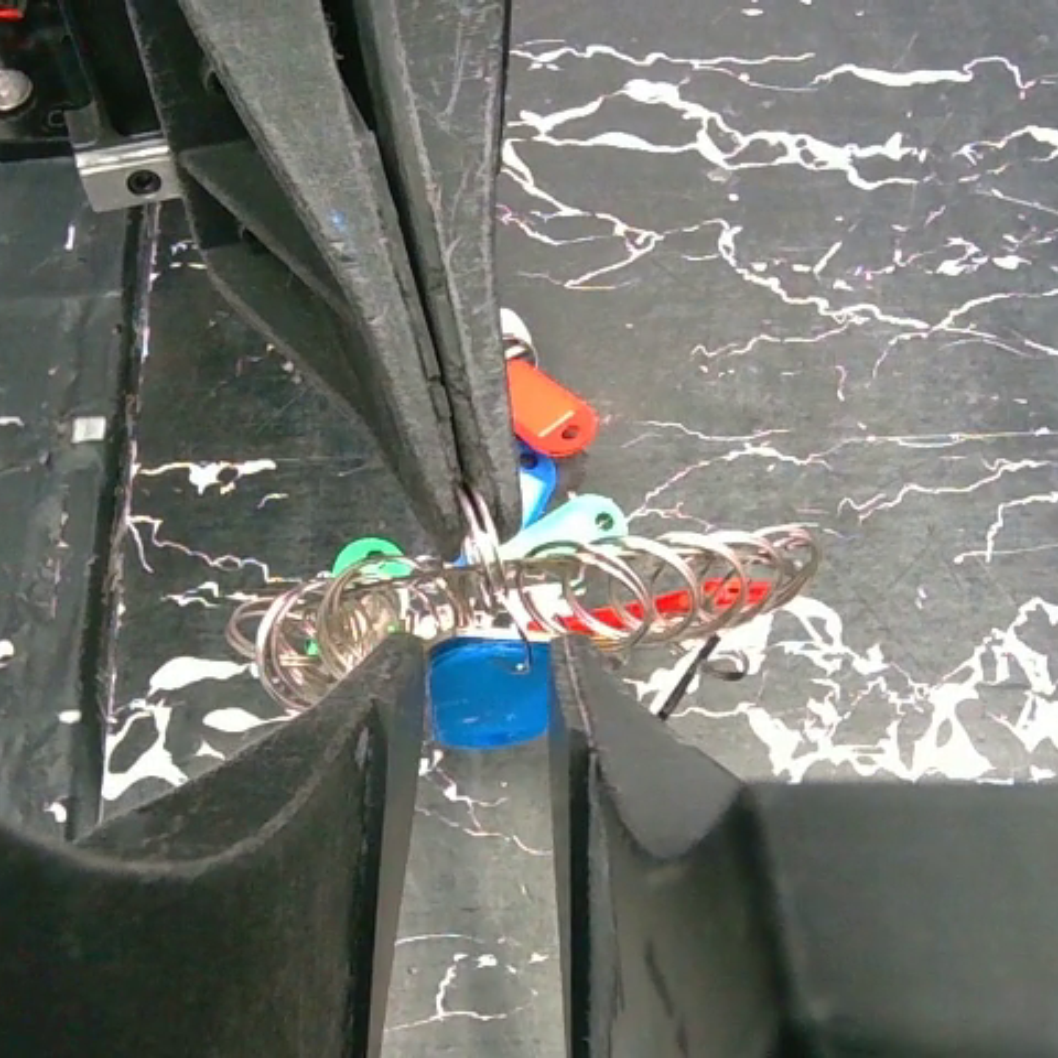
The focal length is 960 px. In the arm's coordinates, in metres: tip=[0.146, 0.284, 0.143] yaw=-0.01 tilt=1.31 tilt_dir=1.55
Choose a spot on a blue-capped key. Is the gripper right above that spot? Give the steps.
Blue-capped key: at (486, 677)
Spot straight below the gripper: (480, 664)
Error right in the image: about 0.001 m
Error up in the image: about -0.001 m
Image right, in the arm's axes = (cos(yaw), sin(yaw)) = (cos(-0.01), sin(-0.01)) = (1.000, -0.010)
Image up, in the arm's axes = (-sin(yaw), cos(yaw)) = (0.010, 1.000)
Move = error right * image right + error up * image up = 0.001 * (1.000, -0.010) + (-0.001) * (0.010, 1.000) = (0.001, -0.001) m
Goal = tip + move = (0.146, 0.284) + (0.001, -0.001) = (0.147, 0.283) m
Length of the move = sqrt(0.001^2 + (-0.001)^2) = 0.001 m
Lined up (within 0.02 m)? 0.001 < 0.02, so yes
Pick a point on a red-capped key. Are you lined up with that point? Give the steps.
Red-capped key: at (552, 417)
Spot straight below the gripper: (480, 664)
Error right in the image: about 0.021 m
Error up in the image: about 0.111 m
Image right, in the arm's axes = (cos(yaw), sin(yaw)) = (cos(-0.01), sin(-0.01)) = (1.000, -0.010)
Image up, in the arm's axes = (-sin(yaw), cos(yaw)) = (0.010, 1.000)
Move = error right * image right + error up * image up = 0.021 * (1.000, -0.010) + 0.111 * (0.010, 1.000) = (0.022, 0.111) m
Goal = tip + move = (0.146, 0.284) + (0.022, 0.111) = (0.168, 0.395) m
Length of the move = sqrt(0.022^2 + 0.111^2) = 0.113 m
Lined up (within 0.02 m)? 0.113 >= 0.02, so no
